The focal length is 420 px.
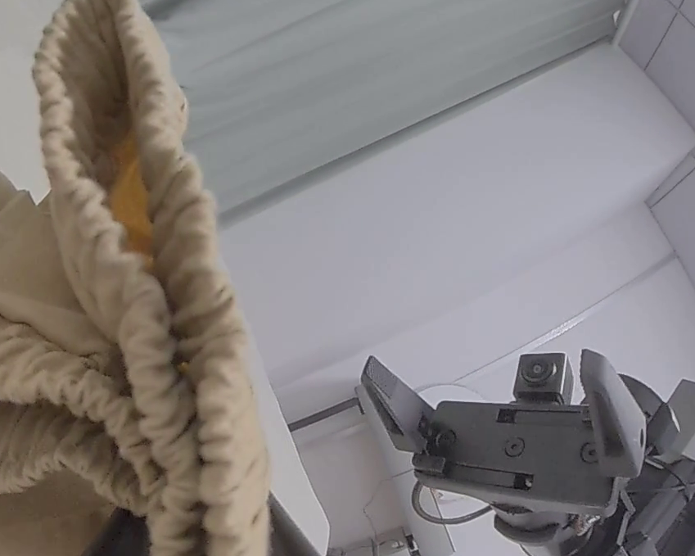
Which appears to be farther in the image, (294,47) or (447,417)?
(294,47)

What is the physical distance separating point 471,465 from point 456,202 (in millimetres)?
2050

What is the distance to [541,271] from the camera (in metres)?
2.767

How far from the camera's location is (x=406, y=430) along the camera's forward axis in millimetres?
229

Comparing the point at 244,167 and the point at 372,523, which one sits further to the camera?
the point at 372,523

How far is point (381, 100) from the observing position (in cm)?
186.7

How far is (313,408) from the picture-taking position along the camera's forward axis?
2510mm

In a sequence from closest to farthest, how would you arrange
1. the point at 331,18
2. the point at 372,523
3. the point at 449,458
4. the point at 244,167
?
1. the point at 449,458
2. the point at 331,18
3. the point at 244,167
4. the point at 372,523

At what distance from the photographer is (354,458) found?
2.527 m

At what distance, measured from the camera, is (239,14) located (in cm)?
115.1

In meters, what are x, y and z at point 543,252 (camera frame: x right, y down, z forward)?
(1.121, -0.133, 2.472)

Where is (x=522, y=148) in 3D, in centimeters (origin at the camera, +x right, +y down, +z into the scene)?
(93.4, -64.2, 221.4)

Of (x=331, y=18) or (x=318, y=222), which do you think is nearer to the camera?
(x=331, y=18)

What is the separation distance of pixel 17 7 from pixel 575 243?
3076 mm

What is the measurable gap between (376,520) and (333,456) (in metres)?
0.477

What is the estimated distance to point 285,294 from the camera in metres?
2.091

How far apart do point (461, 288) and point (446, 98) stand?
93.4cm

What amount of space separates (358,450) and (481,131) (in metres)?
1.892

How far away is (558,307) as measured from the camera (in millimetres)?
2740

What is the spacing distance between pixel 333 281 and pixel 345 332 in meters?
0.249

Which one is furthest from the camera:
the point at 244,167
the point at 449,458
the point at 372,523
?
the point at 372,523

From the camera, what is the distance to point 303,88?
158.0 centimetres

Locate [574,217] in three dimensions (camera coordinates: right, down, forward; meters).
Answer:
(1.166, -0.286, 2.170)
